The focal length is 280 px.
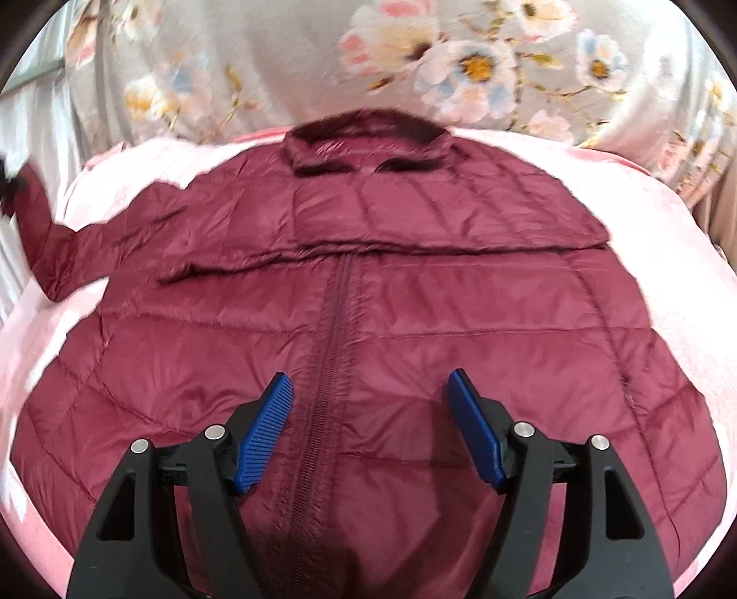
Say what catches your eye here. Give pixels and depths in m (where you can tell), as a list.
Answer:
- maroon puffer jacket (414, 295): 0.161 m
- maroon sleeve (44, 240)
- pink blanket (653, 240)

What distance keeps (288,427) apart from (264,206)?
228mm

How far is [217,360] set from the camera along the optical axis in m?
0.127

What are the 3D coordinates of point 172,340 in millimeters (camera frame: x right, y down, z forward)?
(-114, 24, 135)

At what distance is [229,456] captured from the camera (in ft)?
0.208

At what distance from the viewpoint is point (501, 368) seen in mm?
119

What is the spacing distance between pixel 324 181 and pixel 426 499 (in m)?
0.305

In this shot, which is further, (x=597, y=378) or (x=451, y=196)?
(x=451, y=196)

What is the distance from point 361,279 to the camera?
0.172 meters

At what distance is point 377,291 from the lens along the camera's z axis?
0.165 m

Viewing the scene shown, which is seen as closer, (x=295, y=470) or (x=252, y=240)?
(x=295, y=470)

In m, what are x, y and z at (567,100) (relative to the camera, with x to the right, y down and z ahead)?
(0.427, -0.423, 0.377)

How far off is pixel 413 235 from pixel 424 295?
6.4 cm

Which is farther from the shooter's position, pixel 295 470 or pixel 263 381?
pixel 263 381

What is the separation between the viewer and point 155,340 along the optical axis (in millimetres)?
133

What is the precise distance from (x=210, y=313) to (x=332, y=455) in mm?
111

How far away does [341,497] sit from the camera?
8.2 cm

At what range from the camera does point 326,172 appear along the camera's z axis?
329 millimetres
